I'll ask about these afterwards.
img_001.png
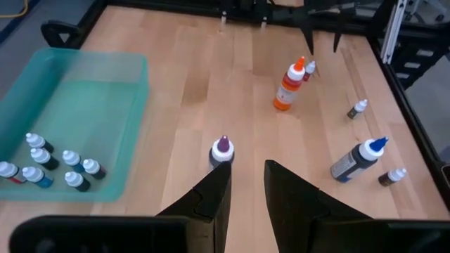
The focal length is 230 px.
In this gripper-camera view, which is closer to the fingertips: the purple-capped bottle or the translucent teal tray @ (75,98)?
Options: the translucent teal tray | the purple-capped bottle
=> the purple-capped bottle
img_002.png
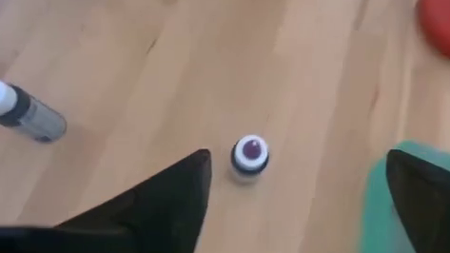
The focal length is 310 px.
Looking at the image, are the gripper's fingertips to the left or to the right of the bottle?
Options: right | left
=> right
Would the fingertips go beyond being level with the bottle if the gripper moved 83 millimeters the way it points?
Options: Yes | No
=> No
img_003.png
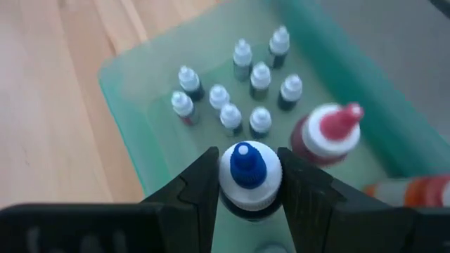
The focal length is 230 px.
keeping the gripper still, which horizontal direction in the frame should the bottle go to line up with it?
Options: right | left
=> left
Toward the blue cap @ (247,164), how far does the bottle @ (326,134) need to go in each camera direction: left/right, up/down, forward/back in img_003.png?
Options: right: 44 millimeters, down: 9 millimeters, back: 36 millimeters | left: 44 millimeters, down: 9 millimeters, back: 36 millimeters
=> left: 44 millimeters, down: 9 millimeters, back: 36 millimeters
